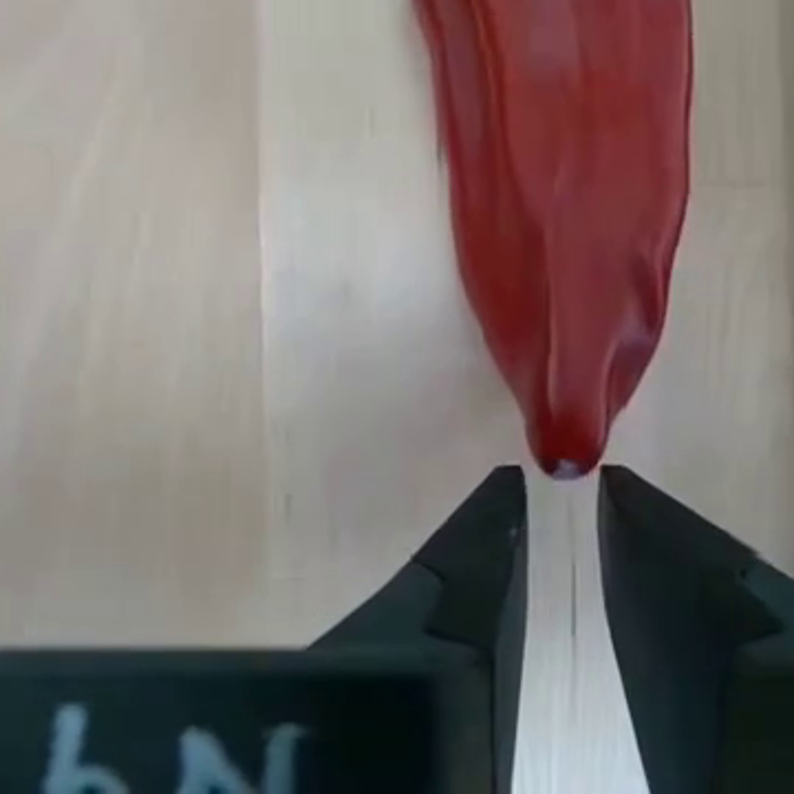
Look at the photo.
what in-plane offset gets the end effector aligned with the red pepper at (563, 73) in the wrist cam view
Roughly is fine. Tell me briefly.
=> About 0 centimeters to the right and 6 centimeters up.
